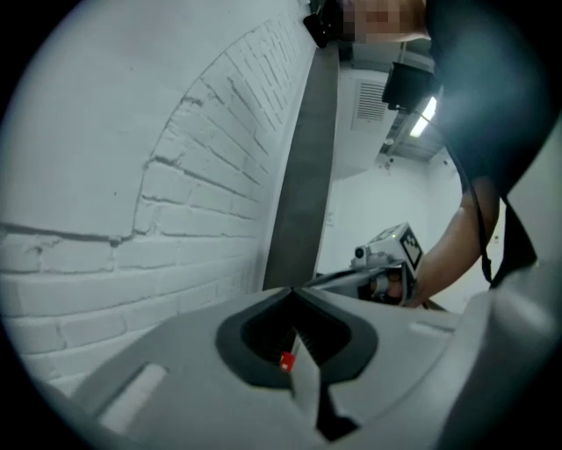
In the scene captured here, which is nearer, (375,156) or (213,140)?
(213,140)

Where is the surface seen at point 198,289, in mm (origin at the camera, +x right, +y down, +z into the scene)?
(-215, 168, 283)

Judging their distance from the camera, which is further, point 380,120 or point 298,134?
point 380,120

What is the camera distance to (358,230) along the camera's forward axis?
246.1 cm

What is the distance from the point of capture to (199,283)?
287mm

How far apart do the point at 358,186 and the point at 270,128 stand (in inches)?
111.86

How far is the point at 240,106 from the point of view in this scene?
288 mm

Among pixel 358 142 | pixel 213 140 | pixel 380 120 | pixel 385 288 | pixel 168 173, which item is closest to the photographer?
pixel 385 288

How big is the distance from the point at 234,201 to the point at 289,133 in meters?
0.454

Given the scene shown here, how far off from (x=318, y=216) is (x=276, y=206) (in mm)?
182

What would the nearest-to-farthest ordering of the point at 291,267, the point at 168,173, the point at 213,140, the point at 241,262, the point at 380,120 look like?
1. the point at 168,173
2. the point at 213,140
3. the point at 241,262
4. the point at 291,267
5. the point at 380,120

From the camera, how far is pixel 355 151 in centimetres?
218.9

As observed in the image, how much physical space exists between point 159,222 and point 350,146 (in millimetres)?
2796

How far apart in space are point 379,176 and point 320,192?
10.081ft

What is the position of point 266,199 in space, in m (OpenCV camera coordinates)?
(-0.067, -0.096, 0.529)

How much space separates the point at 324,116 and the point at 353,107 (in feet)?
4.745

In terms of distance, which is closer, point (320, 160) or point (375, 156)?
point (320, 160)

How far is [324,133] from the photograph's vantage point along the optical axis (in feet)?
1.756

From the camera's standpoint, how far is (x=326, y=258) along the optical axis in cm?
258.6

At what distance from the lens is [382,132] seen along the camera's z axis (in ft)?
4.982

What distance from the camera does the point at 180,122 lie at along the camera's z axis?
0.561 feet

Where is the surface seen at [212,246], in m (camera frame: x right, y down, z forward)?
(-0.184, 0.060, 0.319)

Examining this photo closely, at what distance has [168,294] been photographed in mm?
205
